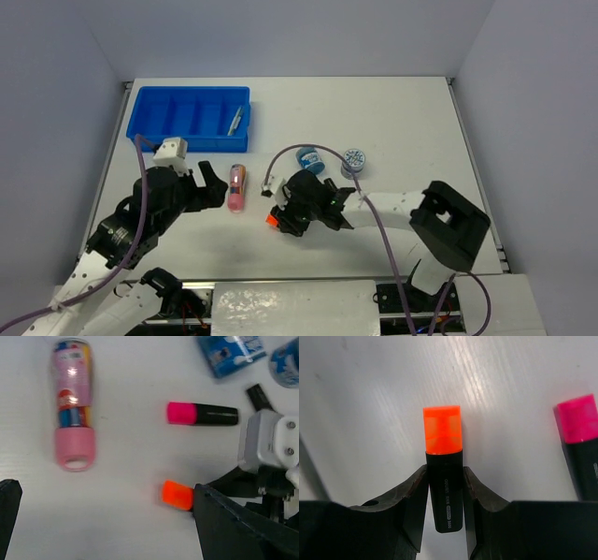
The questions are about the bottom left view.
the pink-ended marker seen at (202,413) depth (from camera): 410 millimeters
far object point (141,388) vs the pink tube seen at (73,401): point (141,388)
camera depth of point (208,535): 127 millimeters
